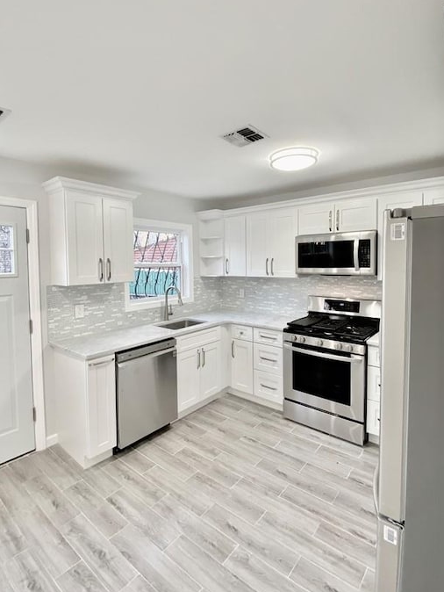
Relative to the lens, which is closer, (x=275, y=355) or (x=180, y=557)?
(x=180, y=557)

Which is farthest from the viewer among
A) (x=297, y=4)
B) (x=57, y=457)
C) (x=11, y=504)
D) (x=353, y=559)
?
(x=57, y=457)

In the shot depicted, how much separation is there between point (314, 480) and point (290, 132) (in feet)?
8.36

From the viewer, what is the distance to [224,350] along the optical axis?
3.76 metres

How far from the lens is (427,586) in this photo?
113cm

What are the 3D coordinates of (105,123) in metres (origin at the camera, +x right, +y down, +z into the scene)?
(-0.74, -1.10, 1.88)

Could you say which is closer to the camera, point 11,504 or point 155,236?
point 11,504

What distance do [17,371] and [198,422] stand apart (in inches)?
68.8

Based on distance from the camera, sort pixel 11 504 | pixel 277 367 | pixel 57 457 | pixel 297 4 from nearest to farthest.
pixel 297 4
pixel 11 504
pixel 57 457
pixel 277 367

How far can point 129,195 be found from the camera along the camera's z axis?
9.69 feet

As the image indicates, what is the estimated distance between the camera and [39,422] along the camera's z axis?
9.31ft

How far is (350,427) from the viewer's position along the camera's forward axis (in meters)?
2.88

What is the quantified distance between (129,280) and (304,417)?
7.37ft

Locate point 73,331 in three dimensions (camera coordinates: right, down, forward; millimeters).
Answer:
(-1421, 324, 2977)

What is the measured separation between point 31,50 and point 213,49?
0.76 m

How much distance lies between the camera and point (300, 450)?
9.18 ft

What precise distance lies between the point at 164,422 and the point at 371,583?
1.93m

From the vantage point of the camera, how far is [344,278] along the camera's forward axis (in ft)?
11.4

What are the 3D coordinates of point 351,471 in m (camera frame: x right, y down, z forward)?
(1.02, 1.37, 2.52)

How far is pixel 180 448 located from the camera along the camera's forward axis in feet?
9.31

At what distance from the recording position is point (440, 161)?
2745mm

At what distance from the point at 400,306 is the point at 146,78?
4.90 feet

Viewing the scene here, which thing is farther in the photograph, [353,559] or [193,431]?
[193,431]
